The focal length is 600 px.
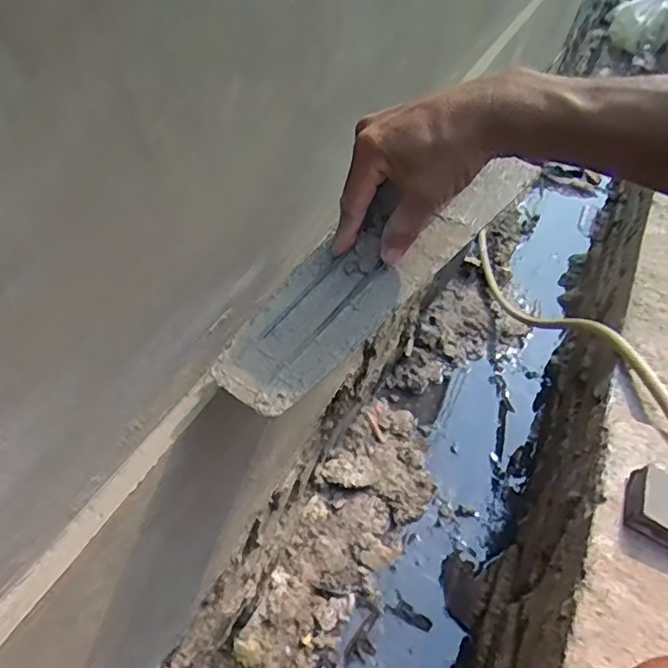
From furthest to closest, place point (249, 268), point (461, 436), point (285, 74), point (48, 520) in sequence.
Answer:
point (461, 436) > point (249, 268) > point (285, 74) > point (48, 520)

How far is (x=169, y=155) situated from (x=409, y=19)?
334mm

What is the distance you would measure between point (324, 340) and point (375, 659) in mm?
689

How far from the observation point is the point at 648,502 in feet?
2.14

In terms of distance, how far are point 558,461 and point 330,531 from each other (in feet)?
1.27

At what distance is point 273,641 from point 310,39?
0.82 meters

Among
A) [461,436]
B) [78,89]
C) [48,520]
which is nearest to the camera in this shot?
[78,89]

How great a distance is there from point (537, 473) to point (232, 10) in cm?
89.1

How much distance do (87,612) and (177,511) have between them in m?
0.09

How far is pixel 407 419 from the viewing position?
1177 millimetres

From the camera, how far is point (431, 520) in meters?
1.04

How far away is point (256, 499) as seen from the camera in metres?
0.60

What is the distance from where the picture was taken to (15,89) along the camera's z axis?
218 mm

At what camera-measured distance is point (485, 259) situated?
1.47m

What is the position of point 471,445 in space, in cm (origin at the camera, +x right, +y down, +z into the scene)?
(26.6, 21.6, 117.0)

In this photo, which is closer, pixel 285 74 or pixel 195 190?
pixel 195 190

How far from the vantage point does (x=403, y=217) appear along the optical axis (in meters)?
0.40

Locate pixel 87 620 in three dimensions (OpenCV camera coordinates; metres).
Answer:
(-0.155, 0.181, 0.382)

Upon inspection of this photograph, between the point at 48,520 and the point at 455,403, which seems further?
the point at 455,403

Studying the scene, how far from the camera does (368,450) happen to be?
3.662ft

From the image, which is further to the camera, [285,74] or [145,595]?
[145,595]

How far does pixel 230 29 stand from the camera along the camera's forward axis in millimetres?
317

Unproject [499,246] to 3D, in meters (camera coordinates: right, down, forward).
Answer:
(0.418, -0.222, 1.526)
